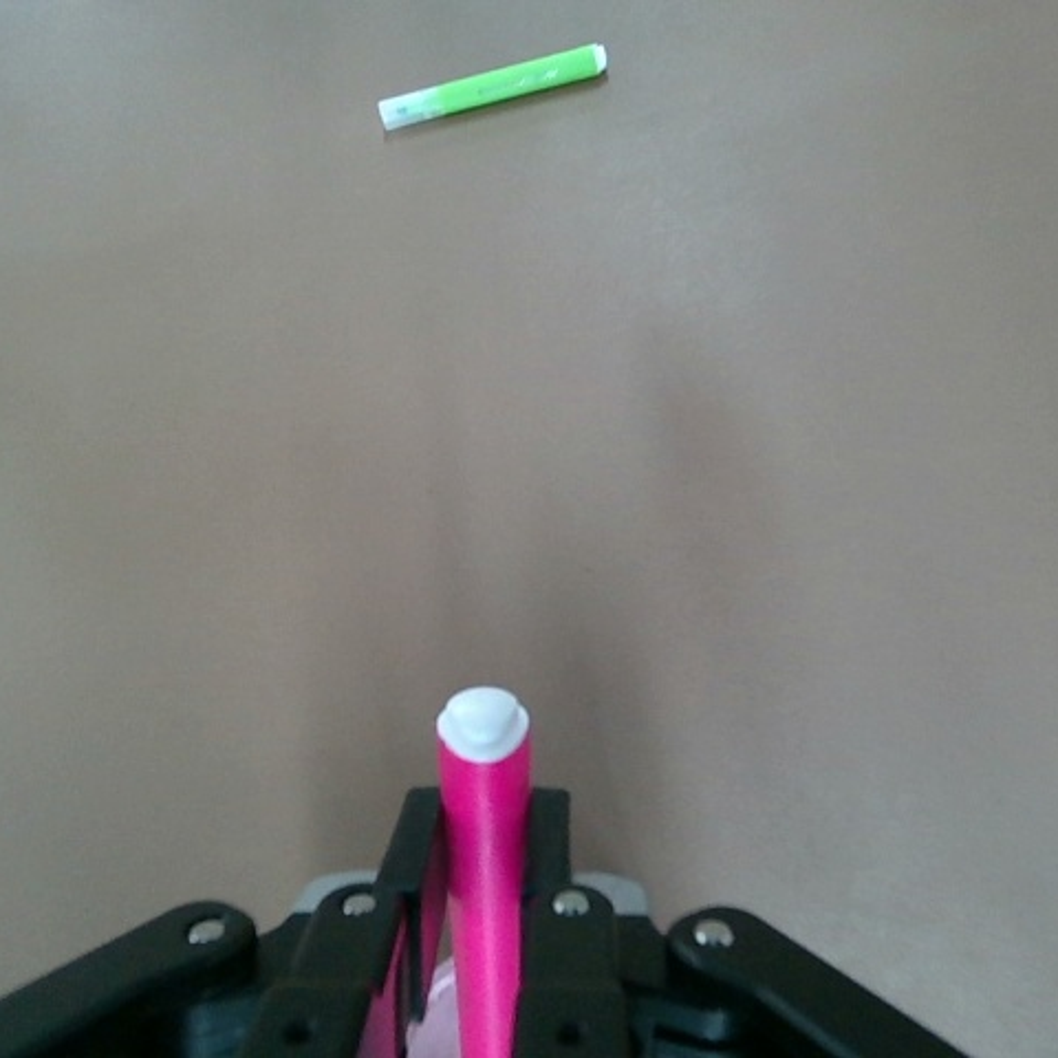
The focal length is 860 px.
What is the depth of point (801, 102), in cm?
44.1
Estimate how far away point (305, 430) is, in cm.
41.6
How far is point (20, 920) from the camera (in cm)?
34.9
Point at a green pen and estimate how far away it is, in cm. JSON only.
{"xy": [578, 65], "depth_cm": 46.7}
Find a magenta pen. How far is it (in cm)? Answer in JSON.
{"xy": [486, 748], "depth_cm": 13.7}
